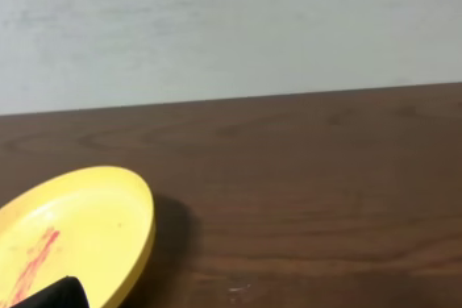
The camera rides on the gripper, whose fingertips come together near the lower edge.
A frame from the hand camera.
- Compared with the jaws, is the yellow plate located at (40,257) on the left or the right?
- Left.
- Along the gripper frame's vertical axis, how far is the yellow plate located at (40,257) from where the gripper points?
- 150 mm down.
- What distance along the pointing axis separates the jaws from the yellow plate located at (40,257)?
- 202 mm.
